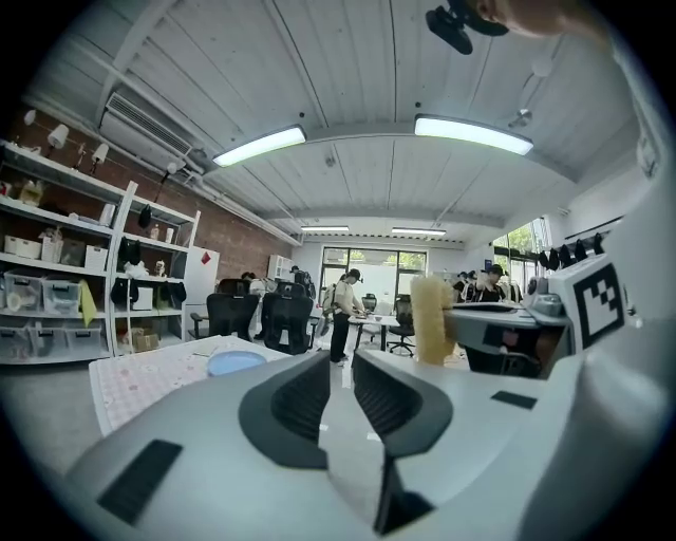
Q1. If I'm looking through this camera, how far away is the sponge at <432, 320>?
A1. roughly 13 cm

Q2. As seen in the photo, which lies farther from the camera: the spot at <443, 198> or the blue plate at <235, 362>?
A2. the spot at <443, 198>

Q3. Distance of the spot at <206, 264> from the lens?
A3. roughly 198 cm

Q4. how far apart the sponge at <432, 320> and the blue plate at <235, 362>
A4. roughly 76 cm

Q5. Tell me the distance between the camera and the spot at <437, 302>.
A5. roughly 13 cm

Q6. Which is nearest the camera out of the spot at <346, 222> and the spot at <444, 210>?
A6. the spot at <444, 210>

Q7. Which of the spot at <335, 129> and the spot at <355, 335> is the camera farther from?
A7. the spot at <355, 335>

